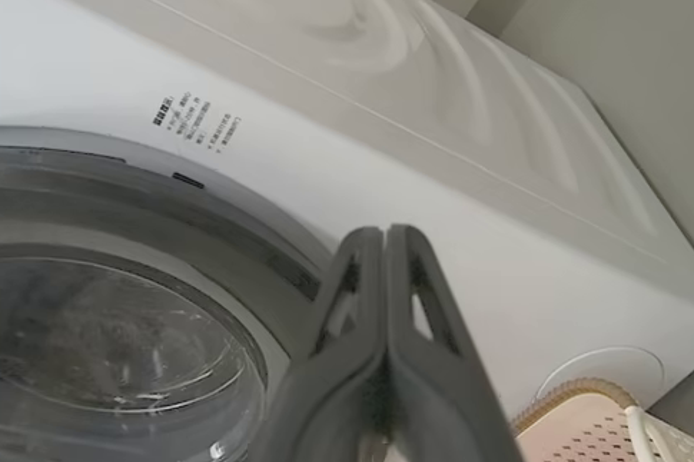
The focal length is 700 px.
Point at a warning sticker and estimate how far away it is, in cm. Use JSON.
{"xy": [206, 125], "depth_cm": 42.9}
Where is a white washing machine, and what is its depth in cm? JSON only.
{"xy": [2, 107], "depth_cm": 41.9}
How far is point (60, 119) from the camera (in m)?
0.424
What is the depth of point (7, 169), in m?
0.399
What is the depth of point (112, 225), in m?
0.425
